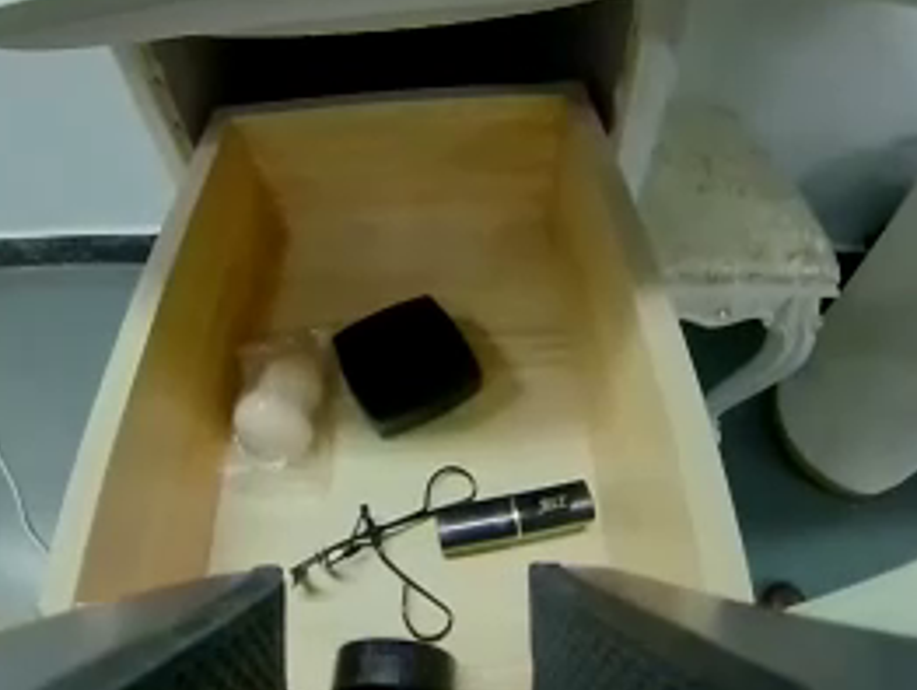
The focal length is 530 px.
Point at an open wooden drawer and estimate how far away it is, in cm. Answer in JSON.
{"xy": [197, 334], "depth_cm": 24.8}
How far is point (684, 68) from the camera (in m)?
0.65
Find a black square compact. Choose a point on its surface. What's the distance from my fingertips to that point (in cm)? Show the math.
Where the fingertips would meet: at (437, 562), depth ≈ 11.0 cm
Black square compact: at (411, 362), depth ≈ 28.3 cm
Forward = object depth - fingertip depth = 28.3 - 11.0 = 17.3 cm
Right of the fingertips ≈ -0.3 cm
Down from the fingertips ≈ -3.1 cm
Straight-line distance = √(forward² + right² + down²) = √(17.3² + (-0.3)² + (-3.1)²) = 17.6 cm
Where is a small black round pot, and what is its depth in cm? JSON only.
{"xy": [393, 677], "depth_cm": 18.3}
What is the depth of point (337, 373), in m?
0.30
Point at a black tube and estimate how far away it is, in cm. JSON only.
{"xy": [519, 516], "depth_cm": 23.8}
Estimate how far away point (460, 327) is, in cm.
31.1
